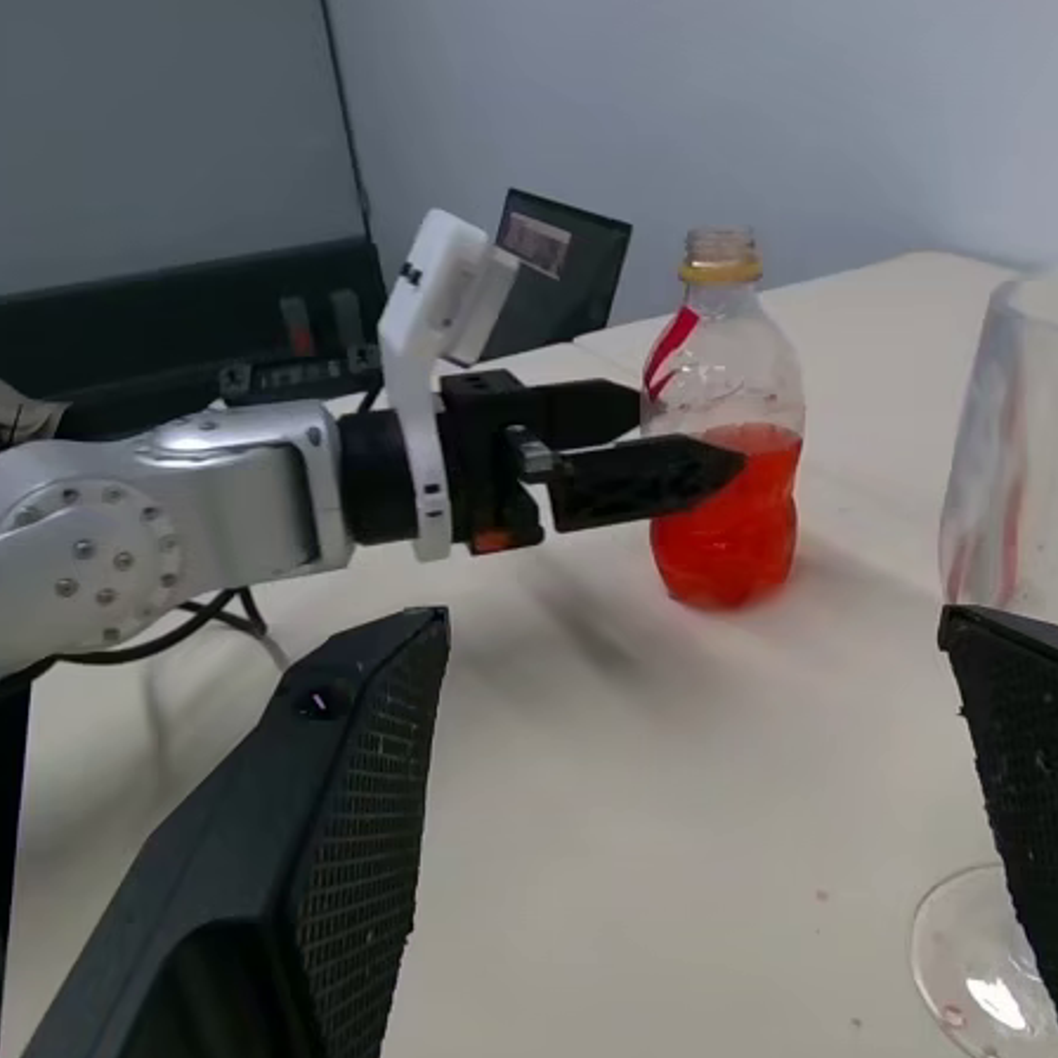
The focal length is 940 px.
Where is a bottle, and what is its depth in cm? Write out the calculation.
Position in the image: (723, 369)
Opposite edges: (723, 230), (723, 608)
Size in the image = 608 - 230 = 378 px
True size: about 15.0 cm
Depth = focal length * true size / size in the image = 940 * 15.0 / 378 = 37.3 cm
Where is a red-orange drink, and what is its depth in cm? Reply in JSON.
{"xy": [723, 551], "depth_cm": 37.8}
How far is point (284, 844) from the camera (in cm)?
6.3
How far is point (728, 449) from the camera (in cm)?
34.6
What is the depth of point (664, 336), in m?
0.358
